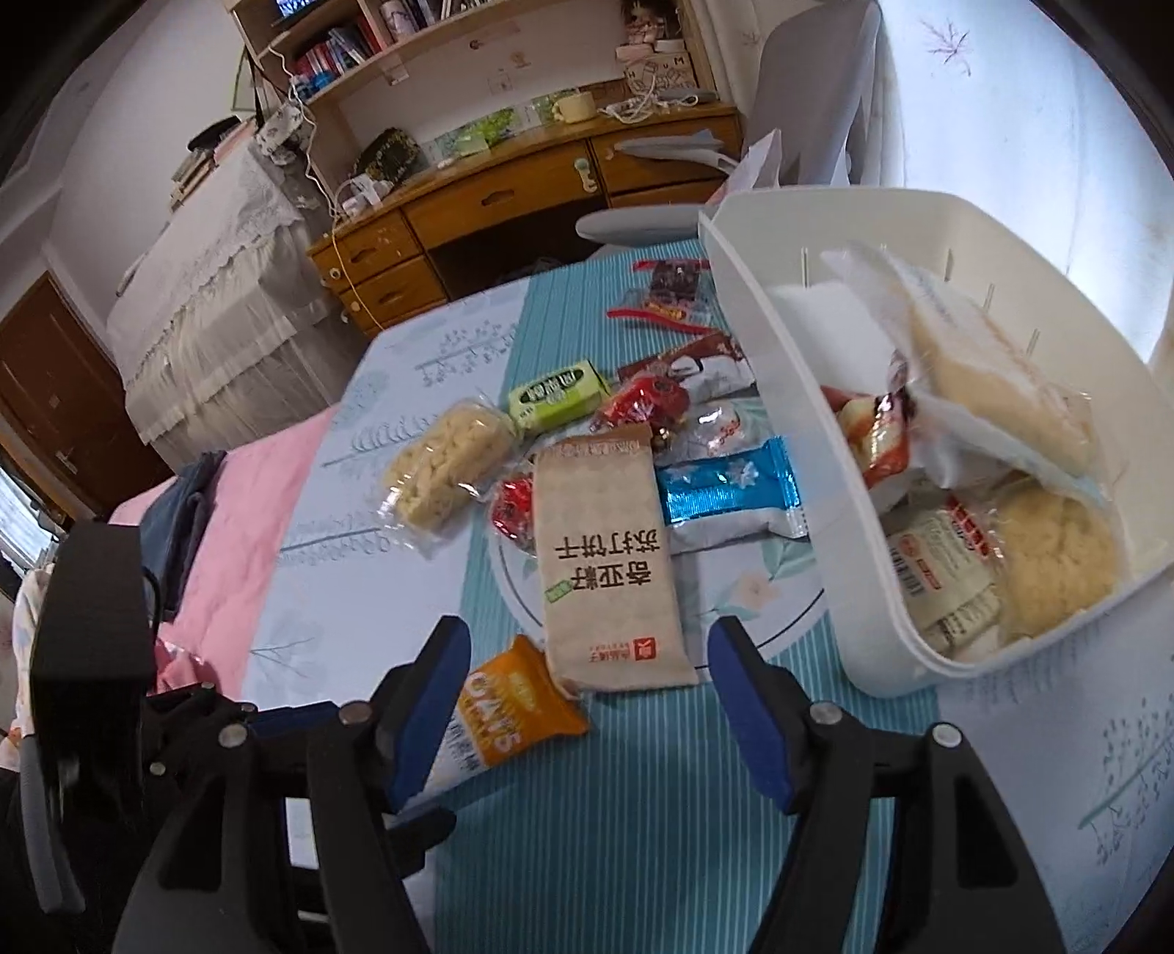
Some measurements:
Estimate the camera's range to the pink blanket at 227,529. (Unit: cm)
61.9
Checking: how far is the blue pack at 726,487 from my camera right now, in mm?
206
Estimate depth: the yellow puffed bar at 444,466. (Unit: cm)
26.1
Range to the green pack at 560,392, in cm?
28.4
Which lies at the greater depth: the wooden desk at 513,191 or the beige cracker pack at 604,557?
wooden desk
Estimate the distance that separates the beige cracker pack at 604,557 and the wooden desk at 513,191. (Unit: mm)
1058
